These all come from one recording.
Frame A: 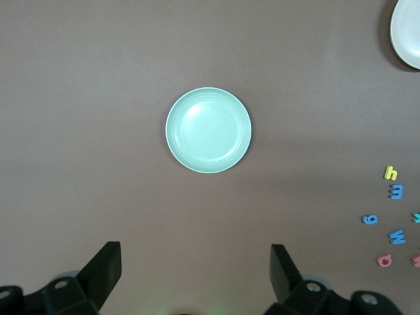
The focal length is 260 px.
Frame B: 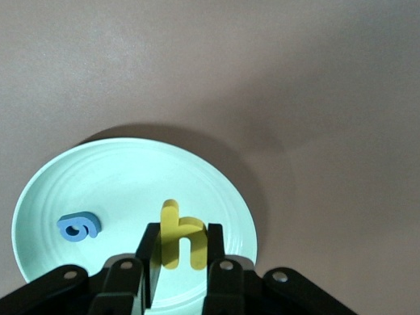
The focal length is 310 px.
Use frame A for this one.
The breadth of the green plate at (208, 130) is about 20.2cm.
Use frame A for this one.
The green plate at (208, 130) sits 61.2cm from the camera.
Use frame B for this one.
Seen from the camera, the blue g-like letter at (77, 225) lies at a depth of 26.6cm.
